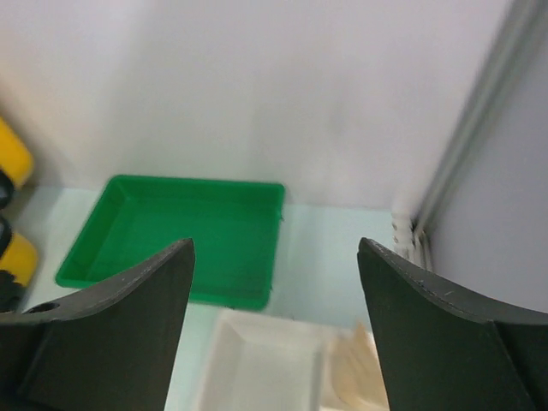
<question>What is the direct line distance between the surface at column 338, row 292 and the surface at column 479, row 187? Use millimeters.</question>
<answer>274</answer>
<question>Give the depth of the surface at column 301, row 112 relative to the camera. Use millimeters.</question>
<answer>516</answer>
<question>In this picture, how far from the camera is the surface at column 338, row 292? Use millimeters.</question>
<answer>577</answer>
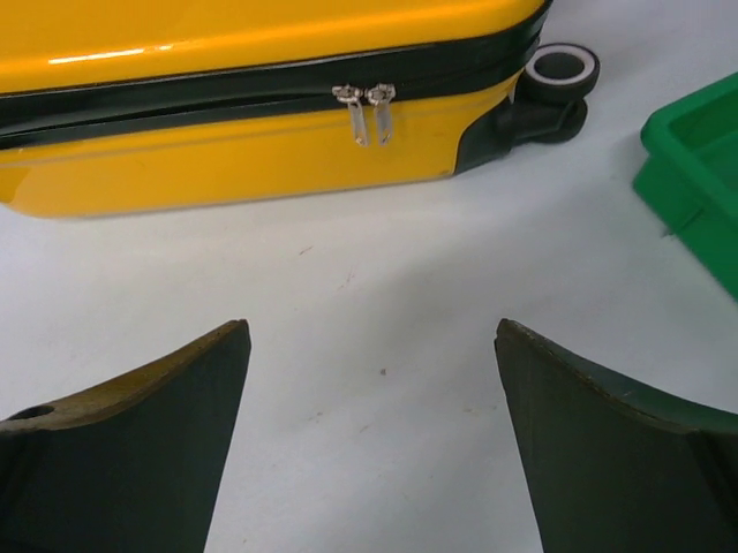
<question>What is the direct line distance between the surface at column 50, row 250 and the surface at column 90, row 370? Use millimeters.</question>
<answer>117</answer>
<question>Give the depth of the surface at column 430, row 283 relative to the camera. Use millimeters.</question>
<answer>321</answer>
<question>In this picture, how far from the camera is the surface at column 548, row 441? Use millimeters.</question>
<answer>106</answer>
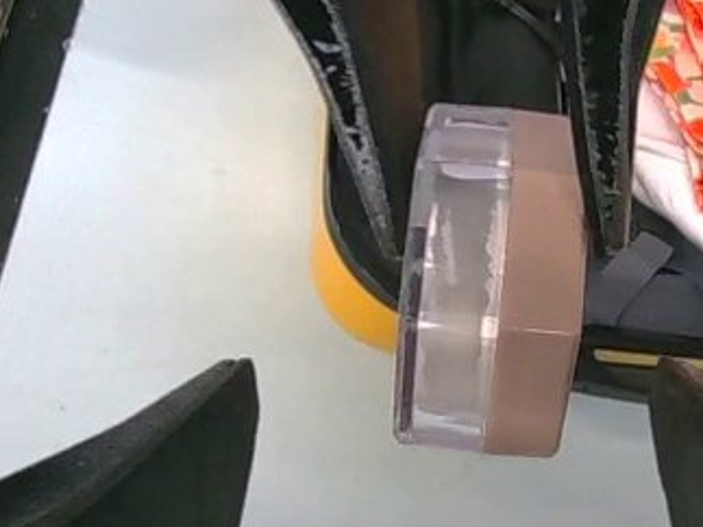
<question>What is the direct line distance between the surface at column 231, row 508 and the surface at column 31, row 88? Use millimeters.</question>
<answer>418</answer>
<question>Give the depth of the surface at column 586, row 168 relative to the camera. Use millimeters.</question>
<answer>132</answer>
<question>In this picture, how far from the camera is the surface at column 31, row 88? Use millimeters.</question>
<answer>502</answer>
